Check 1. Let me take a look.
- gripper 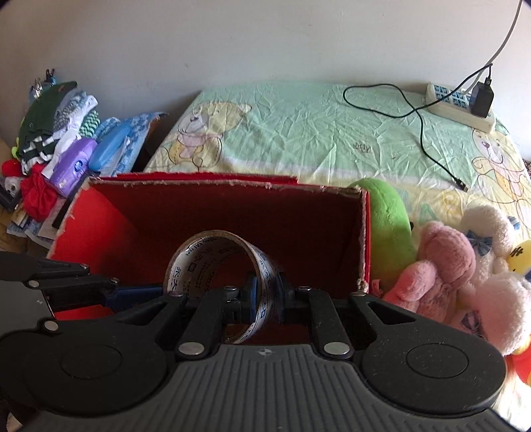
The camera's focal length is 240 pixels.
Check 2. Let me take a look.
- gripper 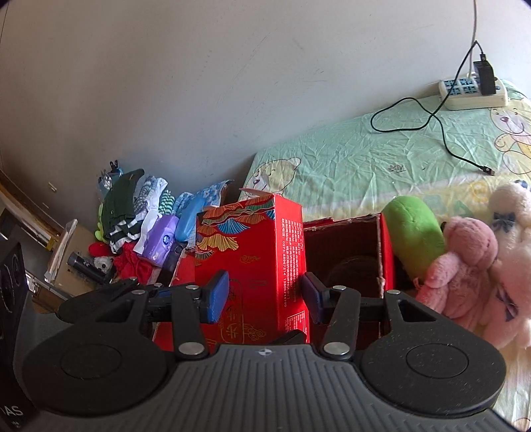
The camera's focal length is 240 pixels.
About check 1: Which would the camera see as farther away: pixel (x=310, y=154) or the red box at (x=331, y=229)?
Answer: pixel (x=310, y=154)
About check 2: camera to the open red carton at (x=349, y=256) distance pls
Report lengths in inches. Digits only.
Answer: 11.3
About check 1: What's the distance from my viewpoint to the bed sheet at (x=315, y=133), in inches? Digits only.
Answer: 15.7
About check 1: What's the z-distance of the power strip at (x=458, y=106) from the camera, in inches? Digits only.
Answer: 13.8
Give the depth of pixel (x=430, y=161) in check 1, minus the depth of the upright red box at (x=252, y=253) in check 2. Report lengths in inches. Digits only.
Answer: 7.5
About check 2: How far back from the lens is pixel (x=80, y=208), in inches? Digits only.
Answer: 52.9
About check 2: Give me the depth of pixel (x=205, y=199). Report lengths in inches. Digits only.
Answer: 28.7
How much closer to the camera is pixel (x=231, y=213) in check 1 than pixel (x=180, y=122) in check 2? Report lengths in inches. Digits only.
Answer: 17.9
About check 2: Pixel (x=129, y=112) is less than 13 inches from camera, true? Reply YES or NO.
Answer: NO.
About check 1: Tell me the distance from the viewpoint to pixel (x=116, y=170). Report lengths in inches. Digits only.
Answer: 18.1
